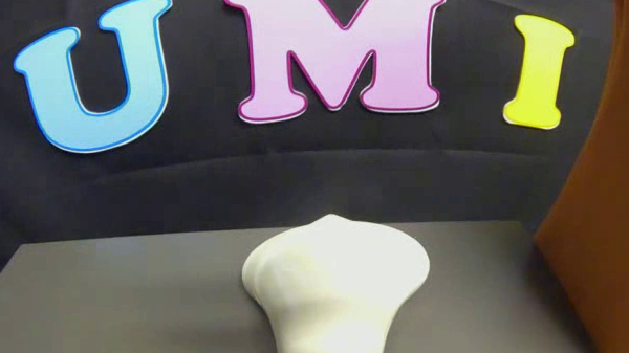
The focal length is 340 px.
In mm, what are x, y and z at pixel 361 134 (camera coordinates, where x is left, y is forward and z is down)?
(-81, 611, -88)

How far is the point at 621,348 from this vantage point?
0.117 meters

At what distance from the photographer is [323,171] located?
0.640m

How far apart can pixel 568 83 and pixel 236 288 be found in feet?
2.528

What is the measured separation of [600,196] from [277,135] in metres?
0.508

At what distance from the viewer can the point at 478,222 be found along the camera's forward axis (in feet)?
0.875

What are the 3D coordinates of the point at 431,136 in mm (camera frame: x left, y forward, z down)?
(-215, 621, -94)

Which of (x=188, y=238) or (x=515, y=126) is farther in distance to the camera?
(x=515, y=126)

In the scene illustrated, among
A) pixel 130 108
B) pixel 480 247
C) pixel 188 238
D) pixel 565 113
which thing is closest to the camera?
pixel 480 247

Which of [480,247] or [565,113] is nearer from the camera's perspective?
[480,247]

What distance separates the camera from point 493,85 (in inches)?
22.78

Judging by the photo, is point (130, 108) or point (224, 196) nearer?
point (130, 108)

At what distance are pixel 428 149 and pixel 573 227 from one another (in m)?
0.458

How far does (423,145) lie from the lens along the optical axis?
2.065 feet

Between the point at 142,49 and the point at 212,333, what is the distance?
53.5 centimetres

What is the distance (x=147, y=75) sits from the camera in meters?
0.520

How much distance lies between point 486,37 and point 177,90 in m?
0.546

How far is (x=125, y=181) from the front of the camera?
1.999 ft

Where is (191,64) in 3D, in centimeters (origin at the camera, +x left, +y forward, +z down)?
(20.2, 52.4, -22.6)

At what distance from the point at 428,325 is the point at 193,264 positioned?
0.576 feet

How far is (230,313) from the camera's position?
0.649ft

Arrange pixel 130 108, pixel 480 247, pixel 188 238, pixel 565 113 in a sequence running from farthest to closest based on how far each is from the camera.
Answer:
pixel 565 113, pixel 130 108, pixel 188 238, pixel 480 247

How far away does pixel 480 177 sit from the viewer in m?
0.674
